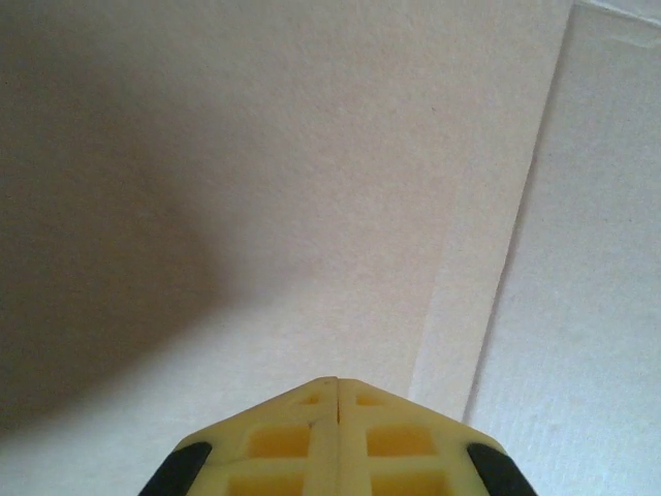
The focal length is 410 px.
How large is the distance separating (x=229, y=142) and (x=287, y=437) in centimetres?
8.5

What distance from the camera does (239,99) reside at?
12.2 centimetres

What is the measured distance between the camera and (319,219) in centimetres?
14.7

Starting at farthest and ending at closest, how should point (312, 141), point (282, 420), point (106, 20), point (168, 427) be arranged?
point (312, 141) → point (168, 427) → point (106, 20) → point (282, 420)

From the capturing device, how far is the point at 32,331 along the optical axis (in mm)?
94

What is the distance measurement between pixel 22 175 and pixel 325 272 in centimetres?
9.5

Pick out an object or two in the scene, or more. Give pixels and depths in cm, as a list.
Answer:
- cardboard (310, 186): 14.3 cm

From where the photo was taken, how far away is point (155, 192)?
109 mm

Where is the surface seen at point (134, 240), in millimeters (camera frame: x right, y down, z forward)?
(-51, -3, 107)

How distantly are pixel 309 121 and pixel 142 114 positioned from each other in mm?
55

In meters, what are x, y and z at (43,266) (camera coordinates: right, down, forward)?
(-0.066, 0.004, 0.094)

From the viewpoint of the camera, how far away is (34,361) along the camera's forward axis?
9.5cm

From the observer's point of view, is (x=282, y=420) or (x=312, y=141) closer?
(x=282, y=420)

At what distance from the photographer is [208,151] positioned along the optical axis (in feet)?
0.39

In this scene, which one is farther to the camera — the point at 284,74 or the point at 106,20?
the point at 284,74

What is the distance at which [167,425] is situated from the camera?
0.388 feet

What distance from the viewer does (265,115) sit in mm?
129

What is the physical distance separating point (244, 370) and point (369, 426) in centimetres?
7.2
